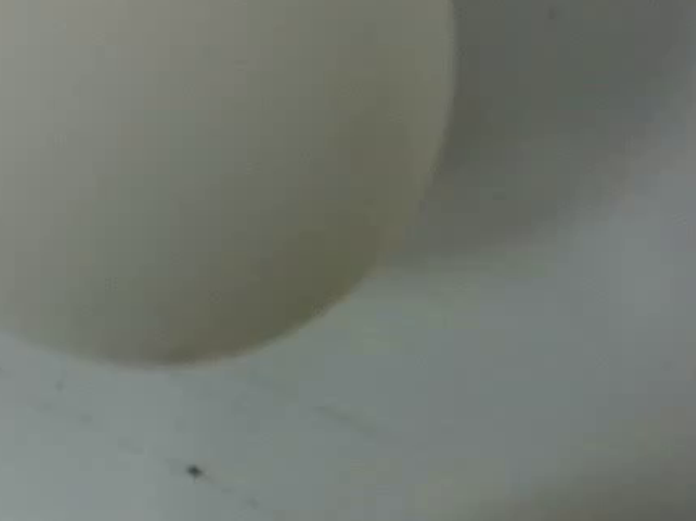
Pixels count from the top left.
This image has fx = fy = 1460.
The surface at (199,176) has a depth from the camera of 82 mm.
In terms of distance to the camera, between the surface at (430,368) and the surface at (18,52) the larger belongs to the surface at (430,368).
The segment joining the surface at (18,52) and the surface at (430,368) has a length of 55 mm.
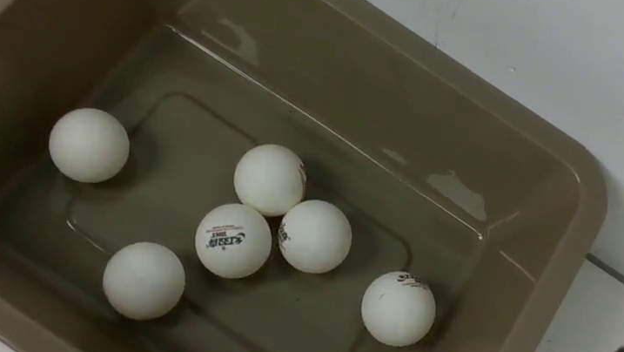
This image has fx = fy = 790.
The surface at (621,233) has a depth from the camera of 418 mm.
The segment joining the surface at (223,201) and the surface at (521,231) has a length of 162 mm.
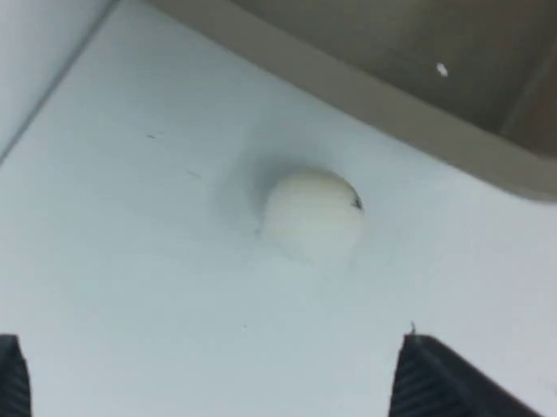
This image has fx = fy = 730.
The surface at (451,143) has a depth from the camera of 233 mm.
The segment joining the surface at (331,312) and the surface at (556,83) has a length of 139 mm.
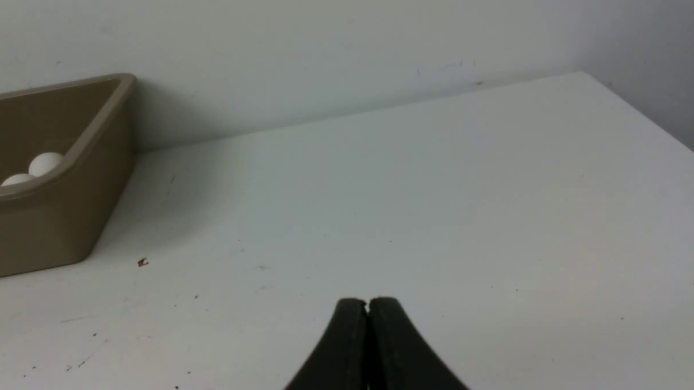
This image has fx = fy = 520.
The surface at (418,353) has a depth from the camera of 89 mm.
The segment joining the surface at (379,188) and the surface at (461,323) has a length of 170 mm.
